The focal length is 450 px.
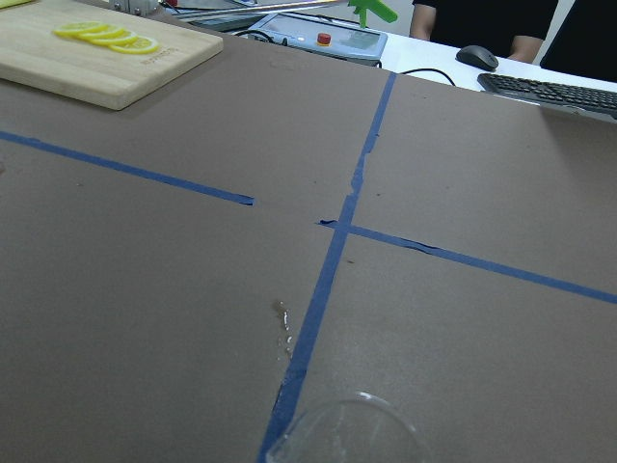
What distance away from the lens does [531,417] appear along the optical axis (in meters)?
0.233

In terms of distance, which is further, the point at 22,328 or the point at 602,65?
the point at 602,65

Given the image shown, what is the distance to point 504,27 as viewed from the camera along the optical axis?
57.32 inches

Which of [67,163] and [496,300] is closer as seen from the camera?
[496,300]

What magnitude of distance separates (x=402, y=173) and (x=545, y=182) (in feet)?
0.498

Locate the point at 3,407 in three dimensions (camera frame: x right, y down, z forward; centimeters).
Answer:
(-13.5, 7.8, 19.5)

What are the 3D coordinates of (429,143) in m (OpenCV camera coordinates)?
(0.129, -0.093, 0.479)

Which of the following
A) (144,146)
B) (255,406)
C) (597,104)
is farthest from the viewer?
(597,104)

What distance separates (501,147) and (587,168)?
0.310ft

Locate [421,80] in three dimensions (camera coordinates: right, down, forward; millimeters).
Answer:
(160, -214, 637)

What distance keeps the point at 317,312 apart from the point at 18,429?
0.155 metres

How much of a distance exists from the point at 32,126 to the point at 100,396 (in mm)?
281

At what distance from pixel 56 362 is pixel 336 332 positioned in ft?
0.475

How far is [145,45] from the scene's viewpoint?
518mm

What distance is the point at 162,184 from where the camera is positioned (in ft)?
1.132

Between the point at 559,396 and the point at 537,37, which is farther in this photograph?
the point at 537,37

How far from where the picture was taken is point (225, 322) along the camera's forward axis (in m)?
0.250

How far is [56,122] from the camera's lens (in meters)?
0.393

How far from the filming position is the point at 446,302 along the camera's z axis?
0.954 ft

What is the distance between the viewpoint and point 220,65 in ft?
1.852

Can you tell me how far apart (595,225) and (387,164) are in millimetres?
193

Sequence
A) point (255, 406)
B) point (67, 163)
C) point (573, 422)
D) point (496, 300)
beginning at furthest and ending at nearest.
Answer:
point (67, 163)
point (496, 300)
point (573, 422)
point (255, 406)

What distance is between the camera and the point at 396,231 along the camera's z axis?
0.345 meters
